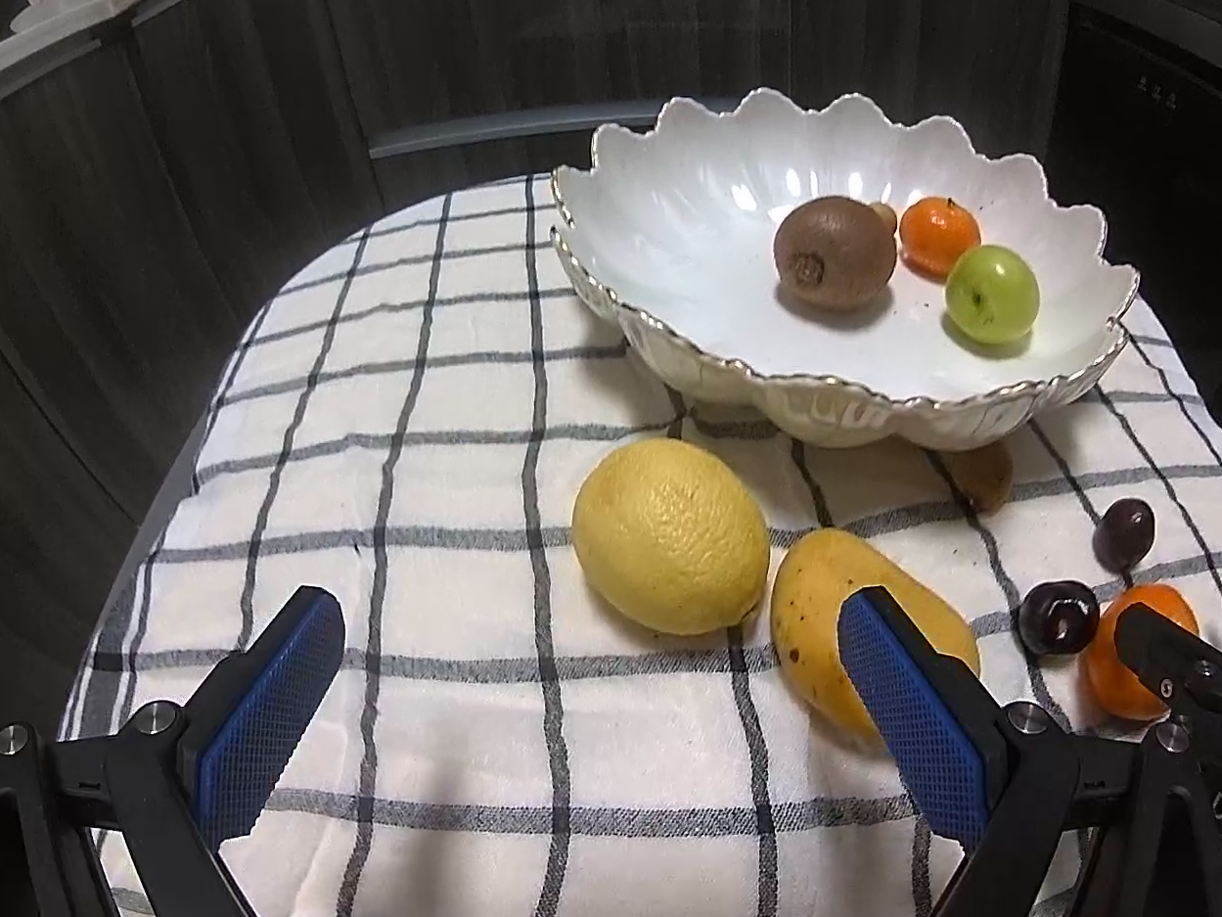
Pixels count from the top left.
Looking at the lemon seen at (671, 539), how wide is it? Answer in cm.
6.2 cm
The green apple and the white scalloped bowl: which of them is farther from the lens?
The white scalloped bowl
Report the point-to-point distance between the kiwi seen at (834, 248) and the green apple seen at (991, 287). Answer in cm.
7.7 cm
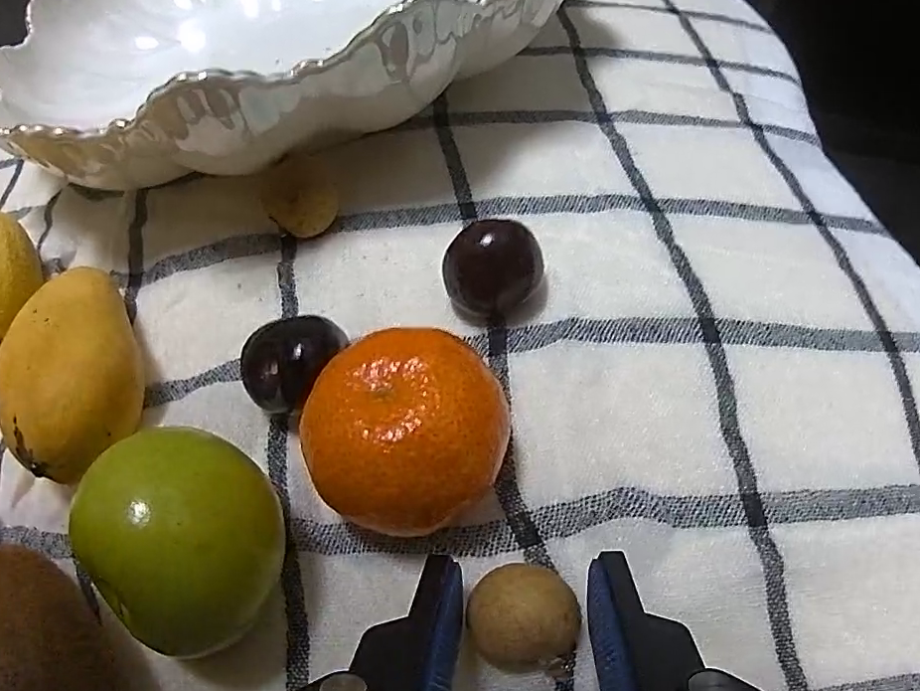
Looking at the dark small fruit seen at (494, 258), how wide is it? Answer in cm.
2.8 cm
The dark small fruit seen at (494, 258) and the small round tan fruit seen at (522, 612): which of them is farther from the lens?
The dark small fruit
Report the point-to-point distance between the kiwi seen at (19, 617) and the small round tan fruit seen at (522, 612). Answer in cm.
10.6 cm
